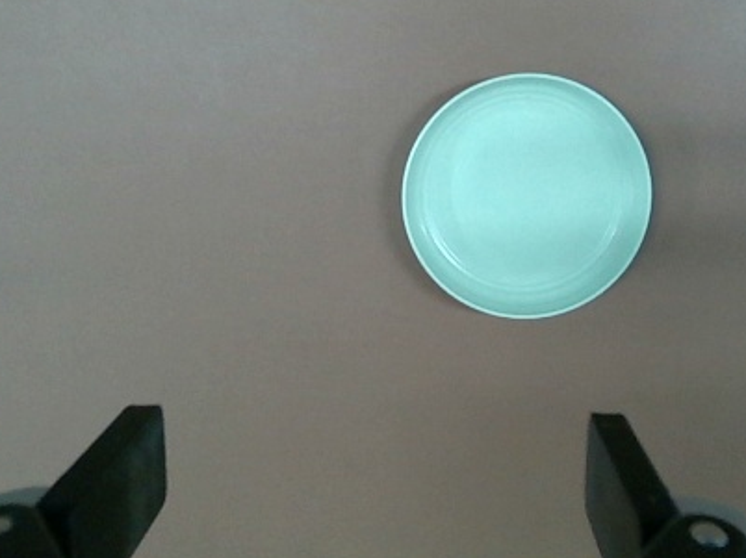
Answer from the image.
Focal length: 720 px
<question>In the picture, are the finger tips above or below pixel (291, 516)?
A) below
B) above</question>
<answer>B)</answer>
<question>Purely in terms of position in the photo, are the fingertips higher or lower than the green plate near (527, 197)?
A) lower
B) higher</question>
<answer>A)</answer>
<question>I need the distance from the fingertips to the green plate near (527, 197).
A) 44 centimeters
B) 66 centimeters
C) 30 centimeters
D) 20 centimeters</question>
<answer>A)</answer>
